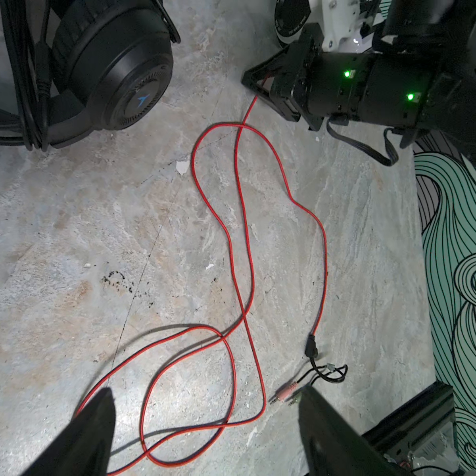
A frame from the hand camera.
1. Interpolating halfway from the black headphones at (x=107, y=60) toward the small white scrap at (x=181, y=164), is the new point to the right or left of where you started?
right
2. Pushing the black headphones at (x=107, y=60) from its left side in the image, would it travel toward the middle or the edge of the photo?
the middle
